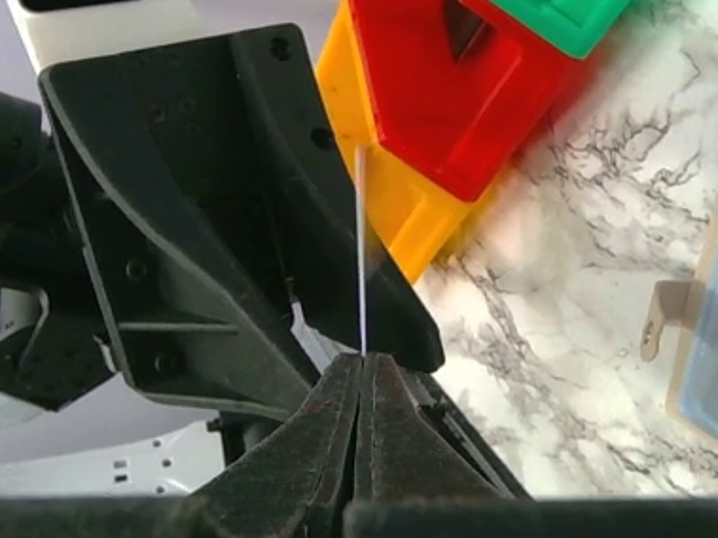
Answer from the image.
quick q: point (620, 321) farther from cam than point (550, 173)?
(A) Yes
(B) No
(B) No
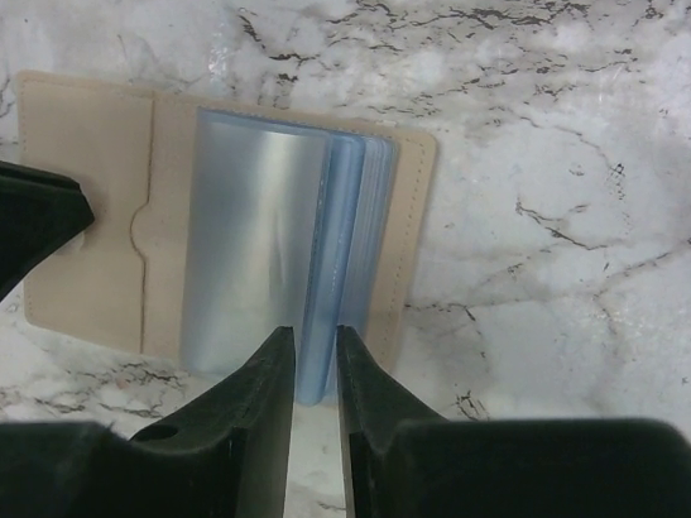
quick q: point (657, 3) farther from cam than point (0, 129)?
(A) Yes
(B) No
(B) No
